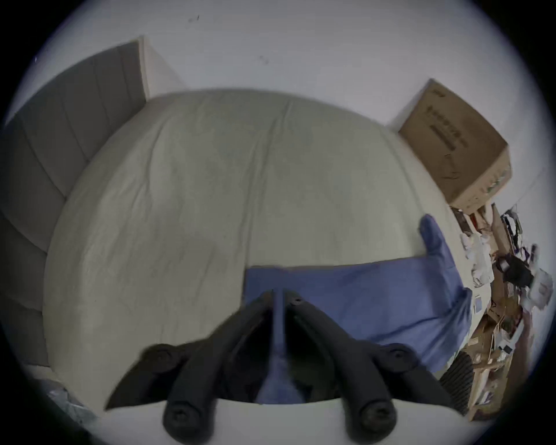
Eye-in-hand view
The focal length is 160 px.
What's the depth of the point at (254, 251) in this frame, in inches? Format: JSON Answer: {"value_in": 9}
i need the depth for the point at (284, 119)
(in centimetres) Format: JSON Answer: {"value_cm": 45}
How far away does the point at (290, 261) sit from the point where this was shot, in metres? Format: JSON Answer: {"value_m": 0.24}
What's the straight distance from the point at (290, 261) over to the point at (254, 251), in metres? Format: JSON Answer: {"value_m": 0.06}
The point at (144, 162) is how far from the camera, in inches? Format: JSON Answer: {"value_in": 11}
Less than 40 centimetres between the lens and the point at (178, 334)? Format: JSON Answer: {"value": true}
